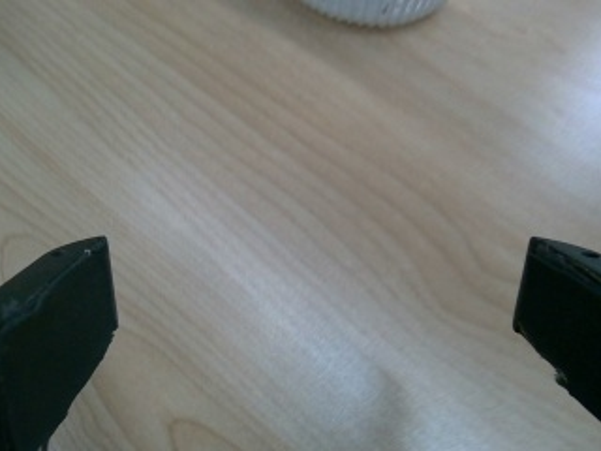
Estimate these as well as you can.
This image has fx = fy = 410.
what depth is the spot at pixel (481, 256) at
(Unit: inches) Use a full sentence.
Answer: Looking through the camera, the spot at pixel (481, 256) is about 6.6 in away.
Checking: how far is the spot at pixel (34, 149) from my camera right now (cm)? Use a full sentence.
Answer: Seen from the camera, the spot at pixel (34, 149) lies at a depth of 18.0 cm.
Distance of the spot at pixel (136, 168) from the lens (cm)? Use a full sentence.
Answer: Measured from the camera, the spot at pixel (136, 168) is 17.8 cm away.
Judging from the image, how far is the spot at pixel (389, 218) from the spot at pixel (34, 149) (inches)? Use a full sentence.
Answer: In the real scene, the spot at pixel (389, 218) and the spot at pixel (34, 149) are separated by 6.4 in, point to point.
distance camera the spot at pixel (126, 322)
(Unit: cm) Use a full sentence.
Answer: In this image, the depth of the spot at pixel (126, 322) is roughly 14.3 cm.
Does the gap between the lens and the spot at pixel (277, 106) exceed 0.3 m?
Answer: no
